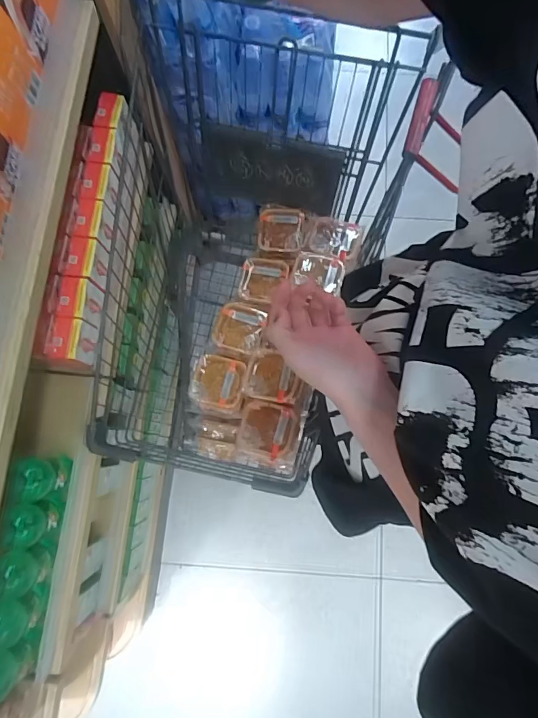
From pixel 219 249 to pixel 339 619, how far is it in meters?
1.160

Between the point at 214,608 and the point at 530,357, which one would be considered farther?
the point at 214,608

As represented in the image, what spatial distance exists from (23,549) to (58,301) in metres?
0.361

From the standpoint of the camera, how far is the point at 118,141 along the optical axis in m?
0.710

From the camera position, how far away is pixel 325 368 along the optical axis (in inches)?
13.59

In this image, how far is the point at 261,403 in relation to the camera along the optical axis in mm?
757

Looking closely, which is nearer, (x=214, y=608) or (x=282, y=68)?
(x=282, y=68)

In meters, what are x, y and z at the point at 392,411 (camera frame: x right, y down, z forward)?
(0.101, 0.042, 0.343)

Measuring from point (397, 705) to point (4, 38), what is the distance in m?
1.691

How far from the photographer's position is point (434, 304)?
11.56 inches

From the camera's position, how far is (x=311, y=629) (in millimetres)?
1305

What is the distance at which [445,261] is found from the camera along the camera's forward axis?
1.055 ft

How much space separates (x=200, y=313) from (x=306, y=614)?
3.276 feet

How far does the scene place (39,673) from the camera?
630mm

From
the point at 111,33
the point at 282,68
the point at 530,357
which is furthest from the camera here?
the point at 282,68

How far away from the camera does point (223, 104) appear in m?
0.896

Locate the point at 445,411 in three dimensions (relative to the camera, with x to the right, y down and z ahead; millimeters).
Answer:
(106, 31, 253)

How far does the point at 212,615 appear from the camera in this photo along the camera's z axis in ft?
4.286

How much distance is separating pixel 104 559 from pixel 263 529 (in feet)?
1.944

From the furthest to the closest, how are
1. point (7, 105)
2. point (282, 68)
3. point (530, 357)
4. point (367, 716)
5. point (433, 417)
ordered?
1. point (367, 716)
2. point (282, 68)
3. point (7, 105)
4. point (433, 417)
5. point (530, 357)

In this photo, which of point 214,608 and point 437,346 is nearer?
point 437,346

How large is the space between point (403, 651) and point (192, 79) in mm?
1593

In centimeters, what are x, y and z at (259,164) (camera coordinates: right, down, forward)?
(-1.9, -37.1, 80.0)
